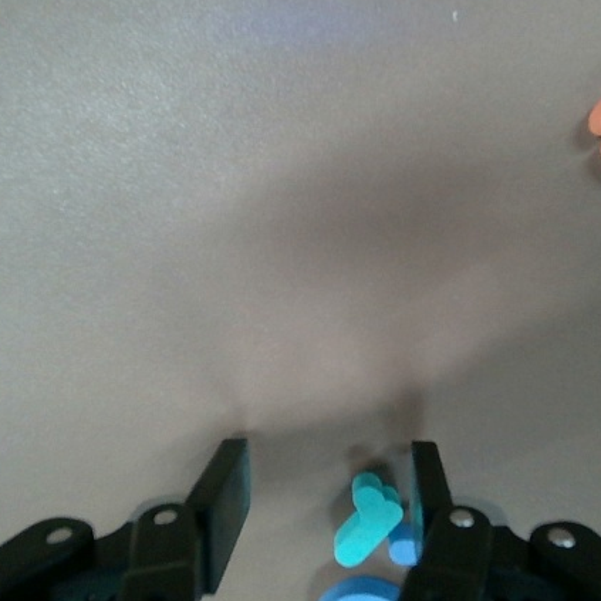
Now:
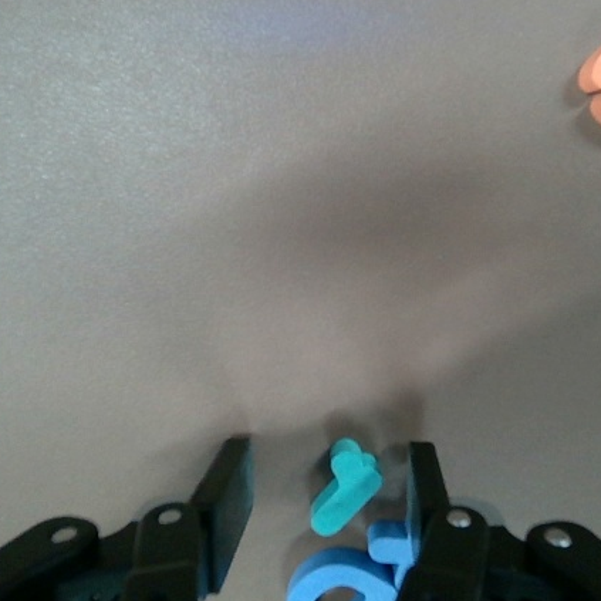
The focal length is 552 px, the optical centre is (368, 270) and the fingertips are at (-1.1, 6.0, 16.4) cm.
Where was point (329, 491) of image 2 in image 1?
[351, 524]
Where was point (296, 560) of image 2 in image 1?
[320, 589]
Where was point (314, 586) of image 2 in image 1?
out of view
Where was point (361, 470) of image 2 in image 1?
[383, 504]
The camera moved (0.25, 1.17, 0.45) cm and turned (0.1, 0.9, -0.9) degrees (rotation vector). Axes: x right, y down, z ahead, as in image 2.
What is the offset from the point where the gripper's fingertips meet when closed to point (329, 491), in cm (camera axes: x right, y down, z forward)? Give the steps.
In image 1: (351, 524)
Lens distortion: small
Without the rotation = (351, 524) rotated by (-0.1, -0.9, 0.9) degrees = (338, 525)
Parallax in y = 525 - 491 = 34 px
Pixels from centre = 525 - 270 = 255 px
Depth = (focal length · move down - pixels from centre · move ahead) / parallax = (552 · 1.17 - 255 · 0.45) / 34 = (645.84 - 114.75) / 34 = 531.09 / 34 = 15.6 cm
Right of the camera = (x - centre x) · depth / focal length = (329 - 368) · 15.6 / 552 = -1.1 cm
Down from the camera = (y - centre y) · depth / focal length = (491 - 270) · 15.6 / 552 = 6.2 cm
Offset = (right, down, depth) - fingertips = (-1.1, 6.2, 15.6) - (-1.1, 6.0, 16.4) = (0.0, 0.2, -0.8) cm
If I closed now, would that point be between the fingertips? yes
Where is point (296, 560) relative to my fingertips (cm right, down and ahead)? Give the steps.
In image 1: (320, 589)
Lens distortion: small
Without the rotation = (320, 589) rotated by (-0.1, -0.9, 0.9) degrees = (306, 590)
Parallax in y = 590 - 560 = 30 px
Pixels from centre = 590 - 270 = 320 px
Depth = (focal length · move down - pixels from centre · move ahead) / parallax = (552 · 1.17 - 320 · 0.45) / 30 = (645.84 - 144) / 30 = 501.84 / 30 = 16.7 cm
Right of the camera = (x - centre x) · depth / focal length = (296 - 368) · 16.7 / 552 = -2.2 cm
Down from the camera = (y - centre y) · depth / focal length = (560 - 270) · 16.7 / 552 = 8.8 cm
Offset = (right, down, depth) - fingertips = (-2.2, 8.8, 16.7) - (-1.1, 6.0, 16.4) = (-1.1, 2.8, 0.3) cm
If I closed now, would that point be between the fingertips? no
